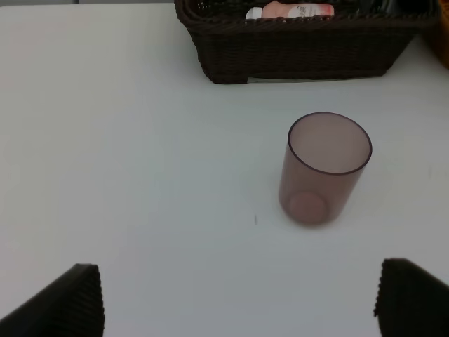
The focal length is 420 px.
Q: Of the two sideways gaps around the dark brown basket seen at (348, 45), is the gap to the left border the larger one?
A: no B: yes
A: B
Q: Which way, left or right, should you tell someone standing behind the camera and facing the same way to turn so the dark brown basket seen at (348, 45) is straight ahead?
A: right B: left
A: A
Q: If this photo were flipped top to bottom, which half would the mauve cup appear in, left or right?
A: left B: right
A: B
